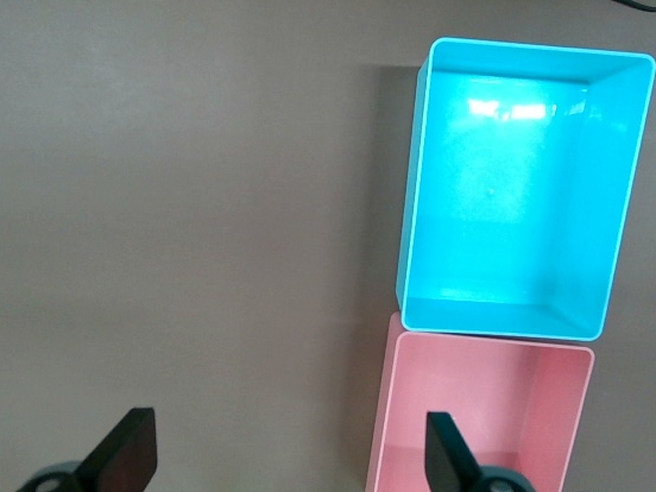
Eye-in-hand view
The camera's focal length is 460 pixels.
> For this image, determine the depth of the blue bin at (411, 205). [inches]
roughly 21.2 in
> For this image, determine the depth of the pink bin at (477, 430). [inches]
roughly 26.4 in
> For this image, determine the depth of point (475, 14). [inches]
roughly 22.2 in
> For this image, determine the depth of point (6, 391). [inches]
roughly 25.4 in
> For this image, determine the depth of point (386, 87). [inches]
roughly 22.7 in
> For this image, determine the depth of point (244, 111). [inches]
roughly 22.8 in
